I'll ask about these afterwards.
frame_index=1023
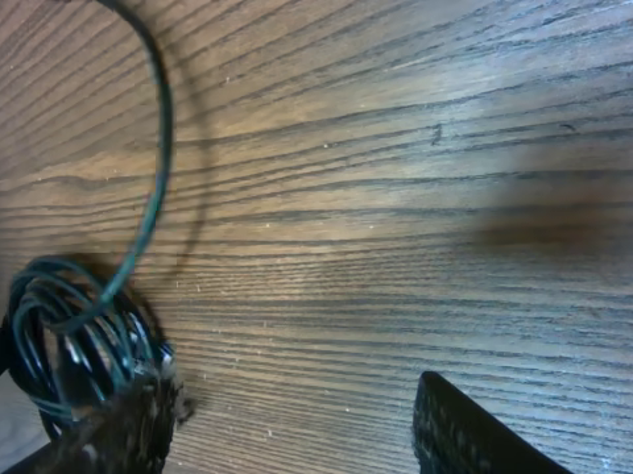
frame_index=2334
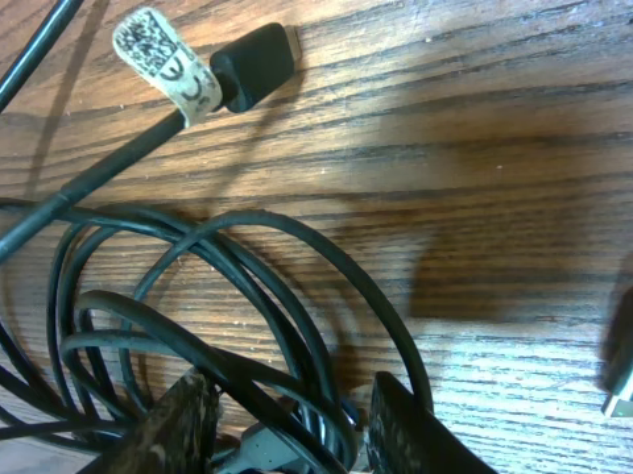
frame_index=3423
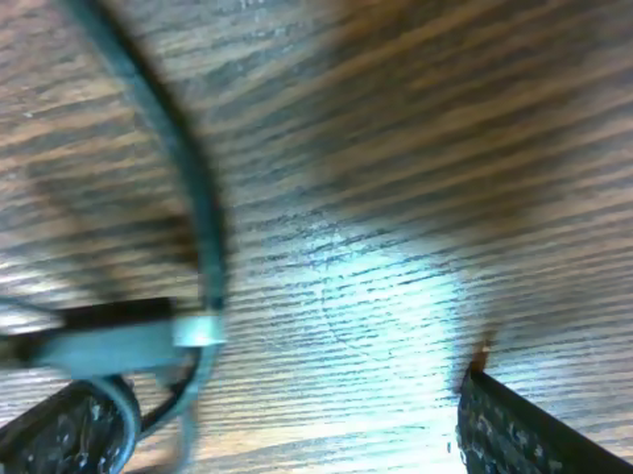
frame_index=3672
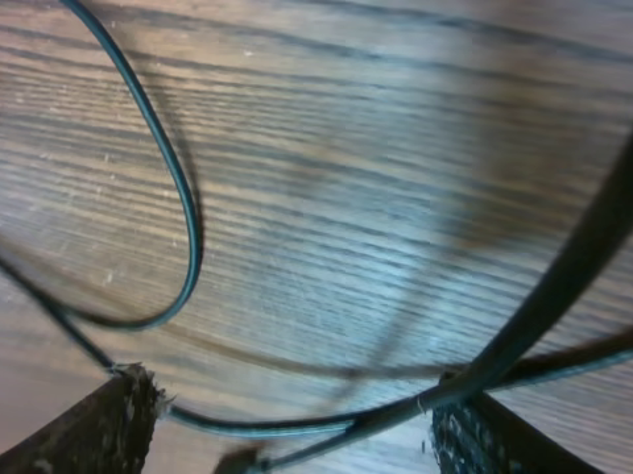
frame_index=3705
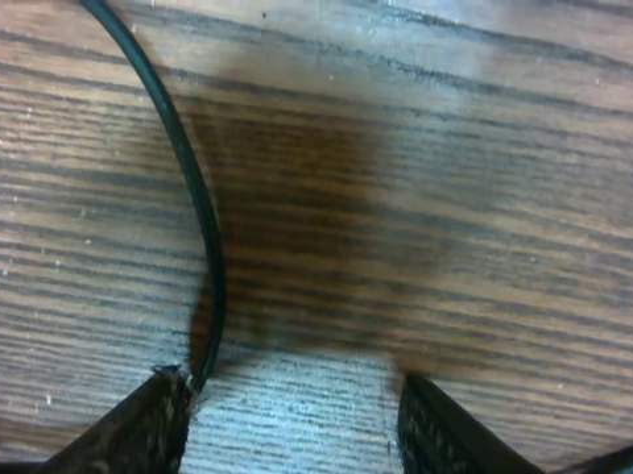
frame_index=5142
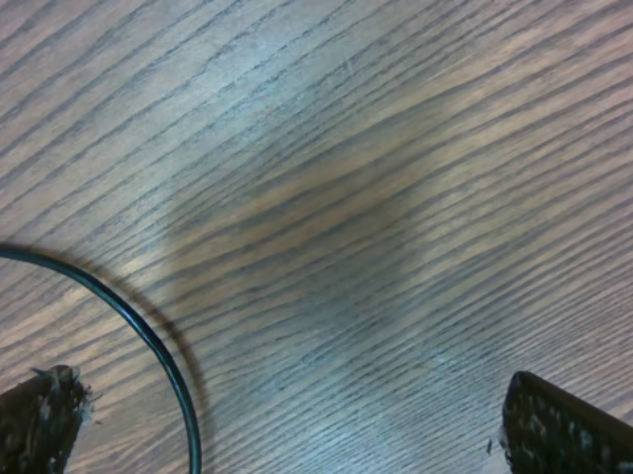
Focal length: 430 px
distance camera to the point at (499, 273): 18.3 centimeters
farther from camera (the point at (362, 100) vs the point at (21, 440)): the point at (362, 100)
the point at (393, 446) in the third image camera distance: 11.7 centimeters
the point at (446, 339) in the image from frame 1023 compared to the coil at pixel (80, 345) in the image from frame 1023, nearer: the point at (446, 339) in the image from frame 1023
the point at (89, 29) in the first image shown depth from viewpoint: 18.3 centimeters
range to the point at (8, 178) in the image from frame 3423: 8.0 centimeters
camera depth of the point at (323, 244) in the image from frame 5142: 17.7 centimeters
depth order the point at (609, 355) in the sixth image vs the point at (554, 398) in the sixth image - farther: the point at (609, 355) in the sixth image
